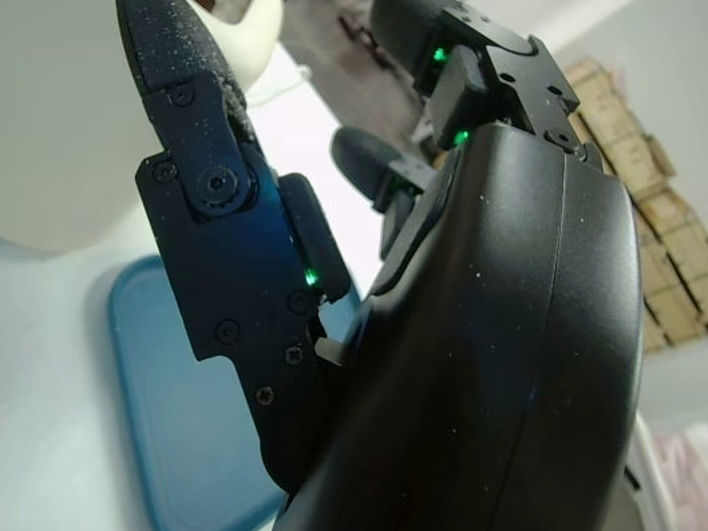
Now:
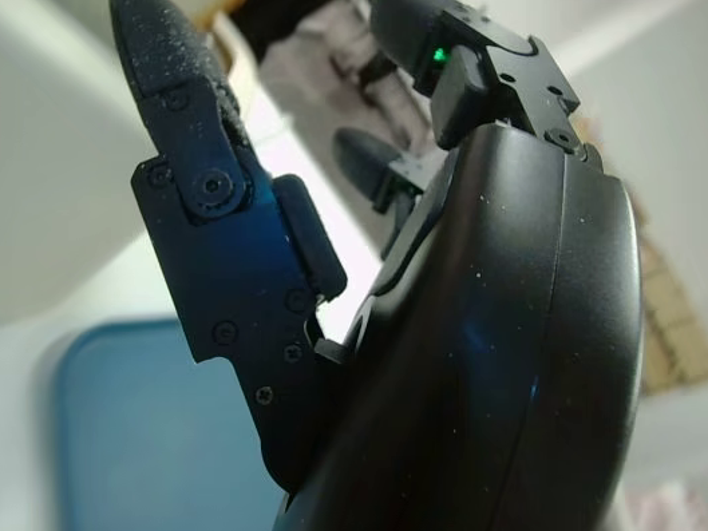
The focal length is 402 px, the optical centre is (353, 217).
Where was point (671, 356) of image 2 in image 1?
[698, 306]
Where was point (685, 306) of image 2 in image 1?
out of view
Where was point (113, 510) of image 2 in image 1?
[170, 429]
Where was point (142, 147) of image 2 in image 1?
hidden
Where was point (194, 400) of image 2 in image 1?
hidden
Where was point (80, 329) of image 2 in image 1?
[124, 264]
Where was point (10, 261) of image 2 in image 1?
[55, 187]
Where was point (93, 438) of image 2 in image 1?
[146, 363]
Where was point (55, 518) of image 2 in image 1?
[117, 436]
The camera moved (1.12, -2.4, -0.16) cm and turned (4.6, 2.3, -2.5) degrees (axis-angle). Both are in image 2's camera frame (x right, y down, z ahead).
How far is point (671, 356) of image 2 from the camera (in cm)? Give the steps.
Same point in image 1: (698, 306)
Lens distortion: small
Without the rotation = (698, 306) rotated by (-4.6, -2.3, 2.5) degrees = (673, 352)
Disparity in y = 352 − 356 = -4 px, too small to triangulate
Depth by eye ≈ 319.5 cm
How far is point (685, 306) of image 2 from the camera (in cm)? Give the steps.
Same point in image 1: out of view, so can't triangulate
Depth by eye ≈ 321.1 cm
